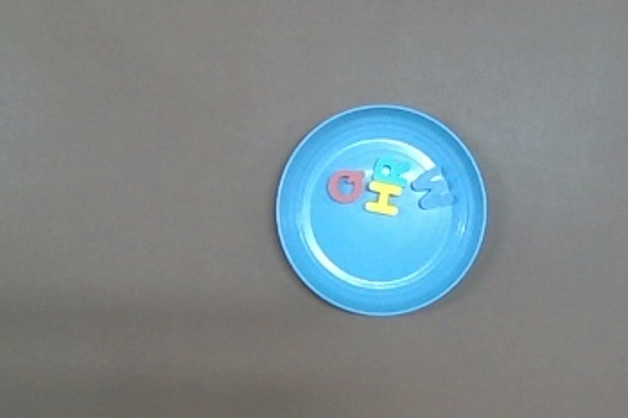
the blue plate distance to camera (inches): 26.6
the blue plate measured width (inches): 7.9
